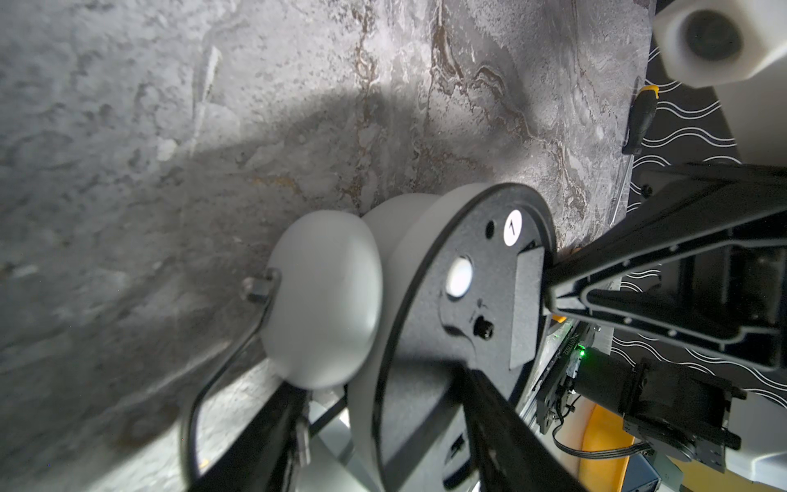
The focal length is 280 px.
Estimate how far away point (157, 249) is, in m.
0.075
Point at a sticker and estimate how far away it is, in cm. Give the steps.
Location: (512, 229)
Endpoints: (509, 246), (516, 210)
Size in the image = √((516 − 509)² + (246 − 210)²) = 37 px
Physical size ≈ 1.2 cm
Depth = focal length × physical size / size in the image = 280 × 1.2 / 37 = 9.1 cm
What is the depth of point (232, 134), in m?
0.082
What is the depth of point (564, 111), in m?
0.231
